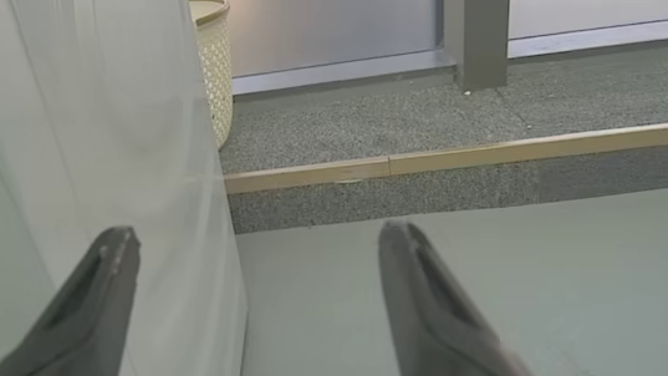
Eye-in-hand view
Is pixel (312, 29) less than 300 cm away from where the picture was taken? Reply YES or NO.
YES
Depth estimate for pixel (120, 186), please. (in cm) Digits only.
39.6
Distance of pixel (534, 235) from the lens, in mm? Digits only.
1020
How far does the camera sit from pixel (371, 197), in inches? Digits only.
42.4
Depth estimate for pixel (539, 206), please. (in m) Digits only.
1.095
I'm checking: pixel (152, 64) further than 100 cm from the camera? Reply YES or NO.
NO
